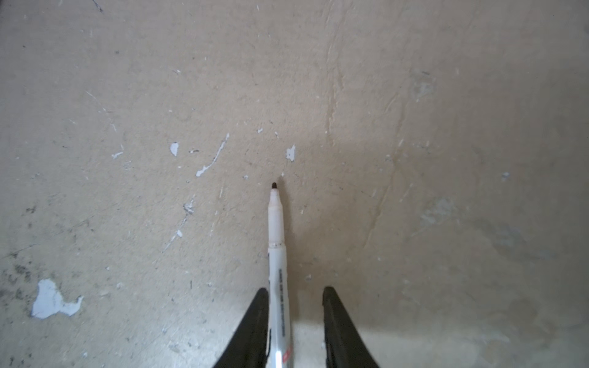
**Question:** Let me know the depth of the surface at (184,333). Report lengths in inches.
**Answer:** About 4.6 inches

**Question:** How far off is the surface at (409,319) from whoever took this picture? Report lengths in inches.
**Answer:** About 4.3 inches

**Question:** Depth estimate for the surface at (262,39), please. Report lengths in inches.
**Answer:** About 5.2 inches

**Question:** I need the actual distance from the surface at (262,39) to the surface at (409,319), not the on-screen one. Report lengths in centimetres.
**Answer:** About 17.4 centimetres

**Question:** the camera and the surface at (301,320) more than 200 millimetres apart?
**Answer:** No

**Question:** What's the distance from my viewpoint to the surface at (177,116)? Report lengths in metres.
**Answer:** About 0.129 metres

